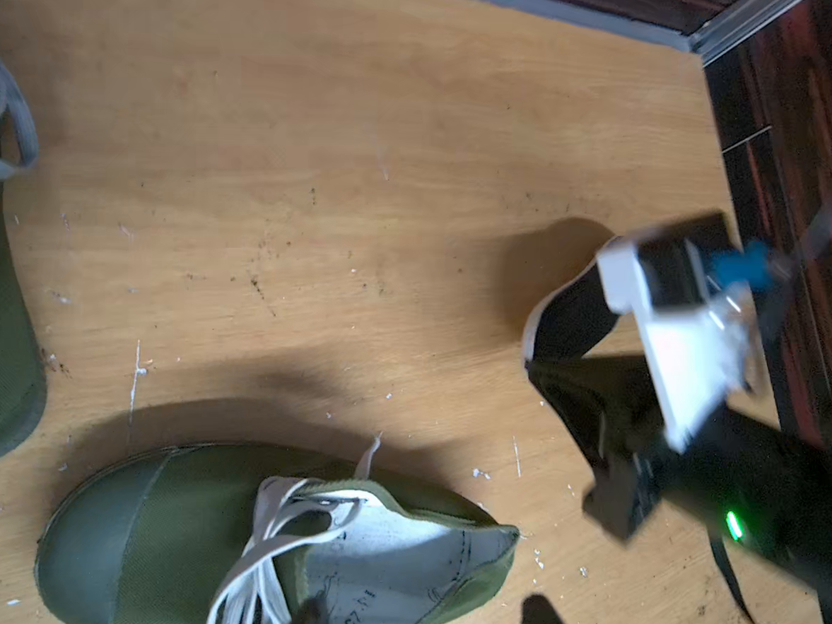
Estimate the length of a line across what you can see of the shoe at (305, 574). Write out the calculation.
Real size: about 25.6 cm
Edges: (37, 582), (508, 569)
Size in pixels = sqrt((508 - 37)^2 + (582 - 569)^2) = 471 px
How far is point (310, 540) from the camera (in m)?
0.218
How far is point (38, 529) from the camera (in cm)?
25.2
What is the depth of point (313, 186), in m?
0.347
